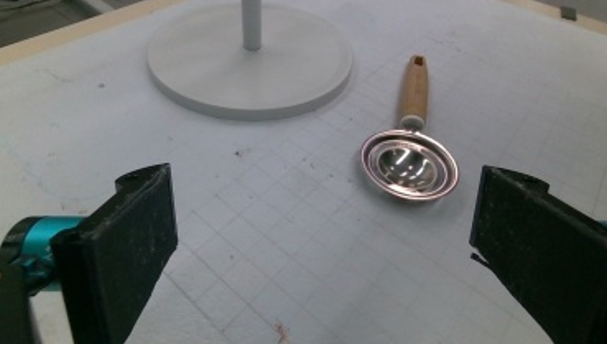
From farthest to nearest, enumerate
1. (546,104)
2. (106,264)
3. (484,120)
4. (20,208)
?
1. (546,104)
2. (484,120)
3. (20,208)
4. (106,264)

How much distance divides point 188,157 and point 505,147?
26.7 cm

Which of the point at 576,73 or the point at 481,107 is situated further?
the point at 576,73

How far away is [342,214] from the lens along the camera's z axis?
25.1 cm

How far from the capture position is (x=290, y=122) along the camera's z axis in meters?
0.308

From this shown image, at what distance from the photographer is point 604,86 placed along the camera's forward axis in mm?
399

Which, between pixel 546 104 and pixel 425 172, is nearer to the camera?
pixel 425 172

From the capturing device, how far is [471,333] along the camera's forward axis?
0.676ft

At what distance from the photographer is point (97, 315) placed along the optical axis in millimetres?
63

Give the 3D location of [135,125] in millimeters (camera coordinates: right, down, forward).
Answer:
(-139, -38, 288)

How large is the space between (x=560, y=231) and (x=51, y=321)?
0.227m

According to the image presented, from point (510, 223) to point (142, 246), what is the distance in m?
0.084

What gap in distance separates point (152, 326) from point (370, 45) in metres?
0.356

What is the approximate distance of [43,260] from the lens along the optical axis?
6.7 centimetres

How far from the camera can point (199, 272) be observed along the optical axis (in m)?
0.212

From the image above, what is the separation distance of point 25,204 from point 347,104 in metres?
0.263

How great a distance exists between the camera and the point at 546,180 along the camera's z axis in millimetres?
293

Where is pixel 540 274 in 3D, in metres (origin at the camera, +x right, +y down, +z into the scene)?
(0.049, 0.021, 0.075)

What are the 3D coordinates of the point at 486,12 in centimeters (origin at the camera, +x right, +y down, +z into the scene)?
(25.5, -22.4, 50.3)

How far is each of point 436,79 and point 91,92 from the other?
337mm

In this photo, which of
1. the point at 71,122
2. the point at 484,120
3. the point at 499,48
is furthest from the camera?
the point at 499,48

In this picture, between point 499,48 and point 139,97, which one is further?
point 499,48

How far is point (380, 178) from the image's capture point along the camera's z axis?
0.262 metres
